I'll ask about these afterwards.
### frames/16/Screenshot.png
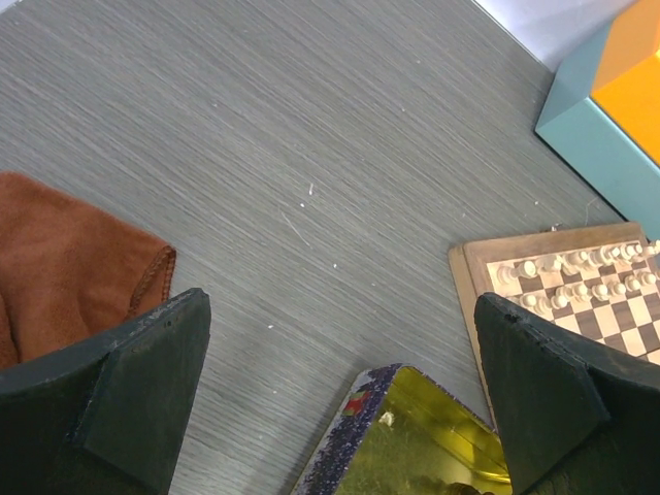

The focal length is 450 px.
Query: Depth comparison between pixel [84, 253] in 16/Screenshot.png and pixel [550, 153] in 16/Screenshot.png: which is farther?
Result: That's pixel [550, 153] in 16/Screenshot.png.
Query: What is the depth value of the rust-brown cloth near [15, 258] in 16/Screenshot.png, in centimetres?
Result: It's roughly 23.8 centimeters from the lens.
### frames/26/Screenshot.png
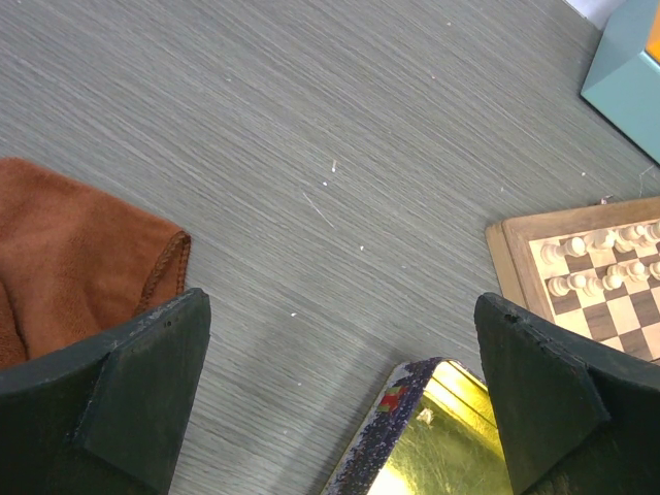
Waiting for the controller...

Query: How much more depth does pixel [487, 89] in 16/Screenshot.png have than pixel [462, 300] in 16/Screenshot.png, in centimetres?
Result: 11.1 centimeters more distance.
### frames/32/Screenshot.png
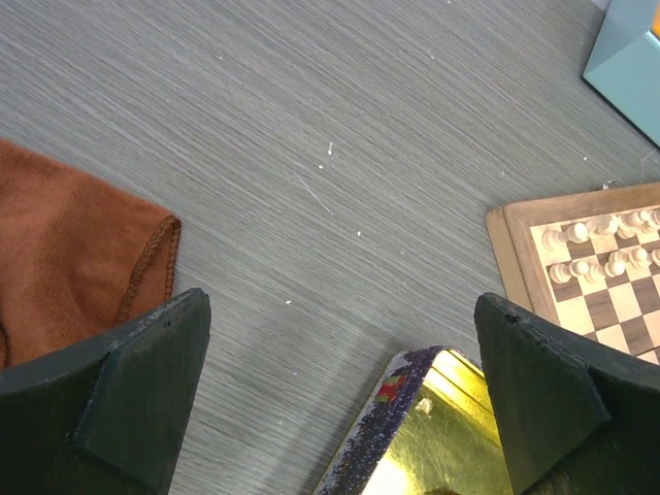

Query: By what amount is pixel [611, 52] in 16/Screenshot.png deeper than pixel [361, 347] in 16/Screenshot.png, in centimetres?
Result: Roughly 12.3 centimeters.
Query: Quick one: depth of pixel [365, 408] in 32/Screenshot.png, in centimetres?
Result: About 28.1 centimeters from the camera.
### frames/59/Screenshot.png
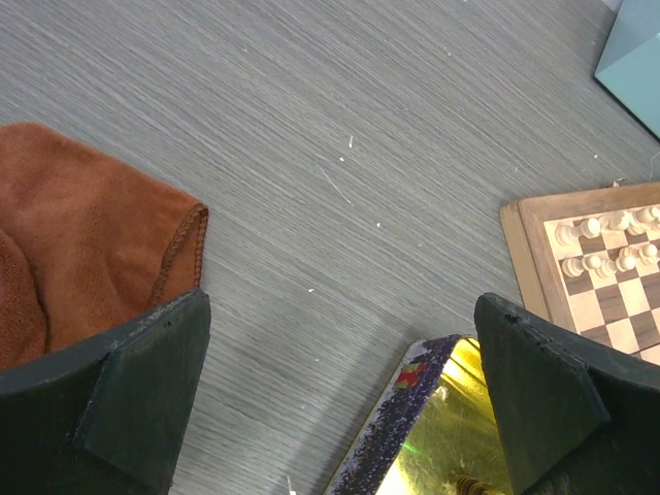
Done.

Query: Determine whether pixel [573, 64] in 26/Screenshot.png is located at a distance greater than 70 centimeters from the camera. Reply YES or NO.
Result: NO
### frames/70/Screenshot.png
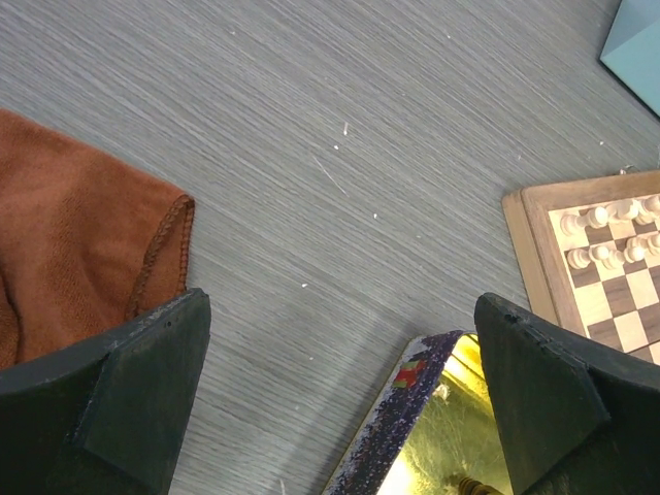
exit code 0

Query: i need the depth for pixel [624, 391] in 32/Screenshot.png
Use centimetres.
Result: I'd say 6.5 centimeters.
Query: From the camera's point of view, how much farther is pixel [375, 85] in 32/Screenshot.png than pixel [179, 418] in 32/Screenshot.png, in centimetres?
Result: 23.3 centimeters, approximately.
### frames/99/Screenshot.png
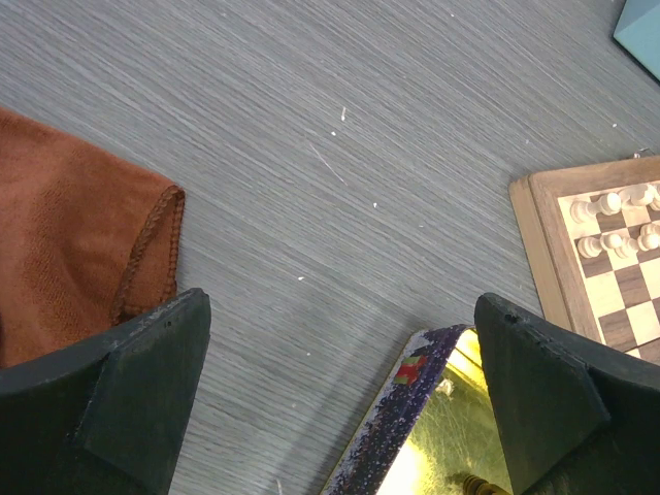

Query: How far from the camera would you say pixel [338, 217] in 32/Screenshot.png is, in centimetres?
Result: Somewhere near 31.8 centimeters.
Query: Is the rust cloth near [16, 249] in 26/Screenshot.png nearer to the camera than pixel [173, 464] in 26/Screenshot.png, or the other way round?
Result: Pixel [173, 464] in 26/Screenshot.png, I think.
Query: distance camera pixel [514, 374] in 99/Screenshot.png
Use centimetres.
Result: 10.9 centimeters from the camera.
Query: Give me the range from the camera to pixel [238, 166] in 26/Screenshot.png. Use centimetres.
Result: It's about 31.5 centimeters away.
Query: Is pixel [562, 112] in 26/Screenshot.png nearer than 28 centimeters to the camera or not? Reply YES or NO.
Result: NO
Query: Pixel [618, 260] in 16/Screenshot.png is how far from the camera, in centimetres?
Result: Close to 46.8 centimeters.
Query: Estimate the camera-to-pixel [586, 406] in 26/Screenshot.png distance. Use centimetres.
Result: Roughly 7.6 centimeters from the viewpoint.
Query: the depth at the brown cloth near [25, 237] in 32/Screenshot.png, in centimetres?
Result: Close to 21.3 centimeters.
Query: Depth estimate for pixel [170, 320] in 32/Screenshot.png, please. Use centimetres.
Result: Pixel [170, 320] in 32/Screenshot.png sits about 11.9 centimeters away.
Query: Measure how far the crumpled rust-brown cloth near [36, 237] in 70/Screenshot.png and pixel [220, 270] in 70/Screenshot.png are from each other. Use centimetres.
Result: About 9.6 centimeters apart.
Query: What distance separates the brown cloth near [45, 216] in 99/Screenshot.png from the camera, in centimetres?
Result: I'd say 19.7 centimeters.
